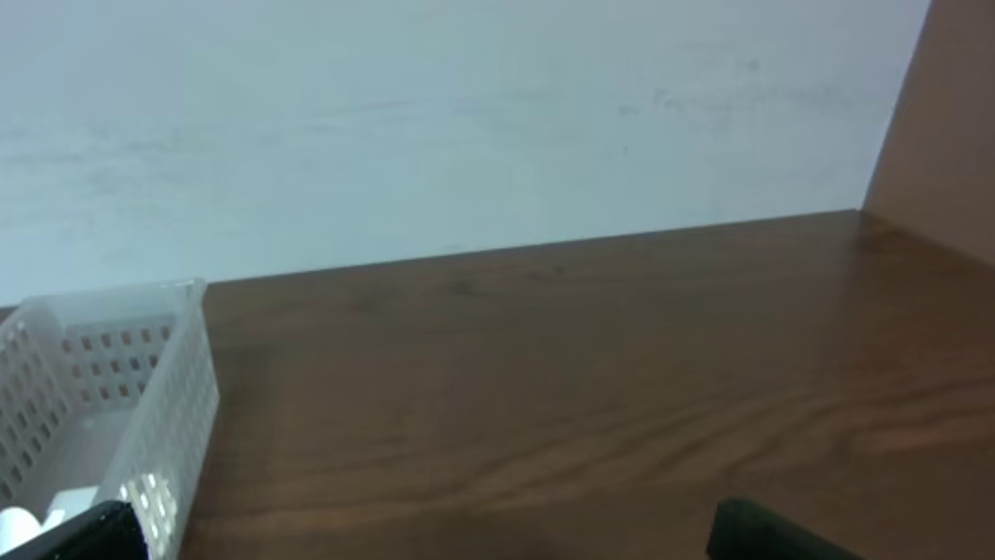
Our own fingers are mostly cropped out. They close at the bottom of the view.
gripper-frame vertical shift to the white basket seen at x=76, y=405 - down by 154 millimetres
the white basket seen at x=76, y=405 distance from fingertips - 407 millimetres
